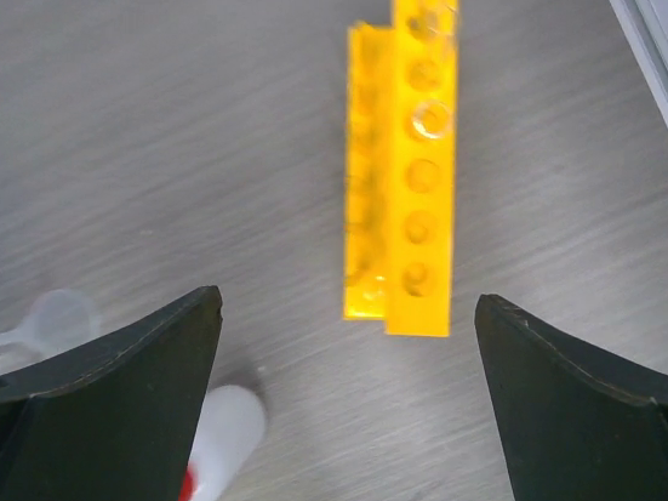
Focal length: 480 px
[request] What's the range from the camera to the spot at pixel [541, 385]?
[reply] 9.6 cm
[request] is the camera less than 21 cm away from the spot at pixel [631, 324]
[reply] no
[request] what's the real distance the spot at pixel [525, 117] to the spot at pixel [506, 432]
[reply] 31.5 cm
